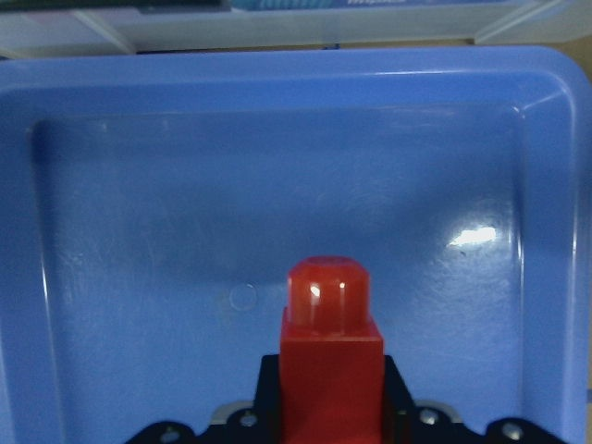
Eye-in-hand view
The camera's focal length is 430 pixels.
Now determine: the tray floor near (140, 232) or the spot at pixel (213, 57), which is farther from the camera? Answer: The tray floor near (140, 232).
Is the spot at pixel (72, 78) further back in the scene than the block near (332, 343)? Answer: Yes.
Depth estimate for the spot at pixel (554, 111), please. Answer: About 23.9 cm.
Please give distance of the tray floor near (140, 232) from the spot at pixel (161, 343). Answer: About 6.7 cm.
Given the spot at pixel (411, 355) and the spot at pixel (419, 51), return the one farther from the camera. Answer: The spot at pixel (411, 355).
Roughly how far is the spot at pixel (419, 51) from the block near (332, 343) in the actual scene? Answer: About 15.8 cm.
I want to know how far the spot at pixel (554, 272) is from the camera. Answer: About 25.4 cm.
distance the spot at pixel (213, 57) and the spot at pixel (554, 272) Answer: About 22.8 cm.
